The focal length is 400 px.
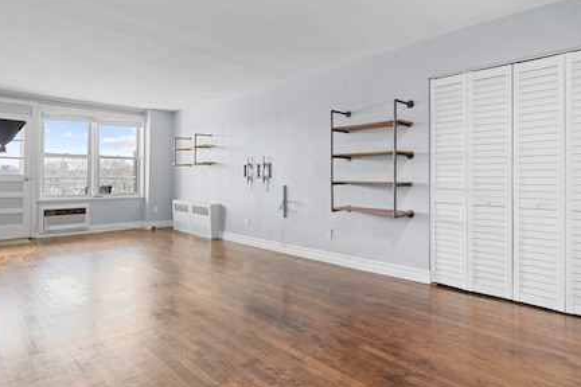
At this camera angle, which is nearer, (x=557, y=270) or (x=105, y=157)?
(x=557, y=270)

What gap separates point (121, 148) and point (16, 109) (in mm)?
1901

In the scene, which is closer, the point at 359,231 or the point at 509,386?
the point at 509,386

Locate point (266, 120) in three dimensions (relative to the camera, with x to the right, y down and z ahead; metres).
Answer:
(-0.35, -1.17, 6.33)

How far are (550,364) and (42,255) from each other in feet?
20.7

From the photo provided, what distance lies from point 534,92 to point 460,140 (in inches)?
31.3

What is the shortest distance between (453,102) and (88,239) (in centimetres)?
654

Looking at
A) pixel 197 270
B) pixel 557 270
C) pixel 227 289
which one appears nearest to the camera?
pixel 557 270

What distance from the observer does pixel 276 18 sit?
12.0 feet

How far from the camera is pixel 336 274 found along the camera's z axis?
15.3 feet

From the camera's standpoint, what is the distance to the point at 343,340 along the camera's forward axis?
2.86 m

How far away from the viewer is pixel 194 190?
27.3ft

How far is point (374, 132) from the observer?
4666mm

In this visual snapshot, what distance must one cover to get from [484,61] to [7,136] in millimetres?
7684

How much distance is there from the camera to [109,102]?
320 inches

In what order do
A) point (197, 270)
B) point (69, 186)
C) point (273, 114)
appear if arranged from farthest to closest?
point (69, 186)
point (273, 114)
point (197, 270)

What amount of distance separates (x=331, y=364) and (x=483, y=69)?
2.97 meters

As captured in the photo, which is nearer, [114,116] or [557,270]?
[557,270]

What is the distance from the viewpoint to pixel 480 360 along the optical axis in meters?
2.48

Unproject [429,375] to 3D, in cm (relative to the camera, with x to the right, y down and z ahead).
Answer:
(81, 105, 233)

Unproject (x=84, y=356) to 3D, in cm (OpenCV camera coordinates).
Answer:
(-129, 102, 277)

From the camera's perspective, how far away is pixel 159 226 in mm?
8936

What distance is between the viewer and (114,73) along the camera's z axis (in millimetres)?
5724
